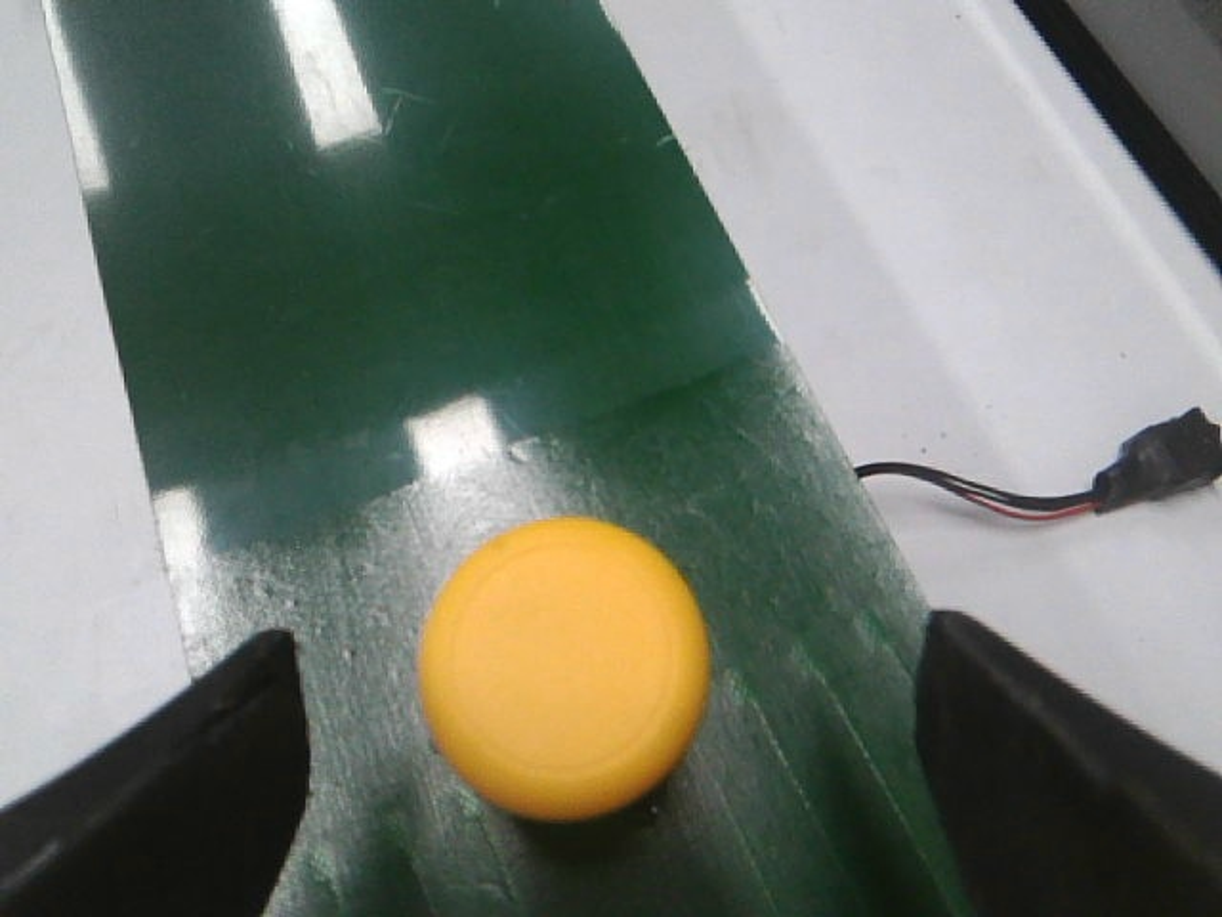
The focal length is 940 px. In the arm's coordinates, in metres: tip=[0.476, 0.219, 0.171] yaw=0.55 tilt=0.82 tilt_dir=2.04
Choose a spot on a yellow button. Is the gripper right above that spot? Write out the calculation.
Yellow button: pixel (566, 644)
Where the gripper would land: (624, 706)
Gap right in the image ≈ -0.007 m
Gap up in the image ≈ 0.008 m
Image right, in the arm's axes = (cos(yaw), sin(yaw)) = (cos(0.55), sin(0.55)) = (0.853, 0.523)
Image up, in the arm's axes = (-sin(yaw), cos(yaw)) = (-0.523, 0.853)
Move = gap right × image right + gap up × image up = -0.007 × (0.853, 0.523) + 0.008 × (-0.523, 0.853) = (-0.010, 0.003) m
New position = tip + move = (0.476, 0.219) + (-0.010, 0.003) = (0.466, 0.222) m
Distance to move = √((-0.010)² + 0.003²) = 0.010 m
Lined up (within 0.02 m)? 0.010 < 0.02, so yes
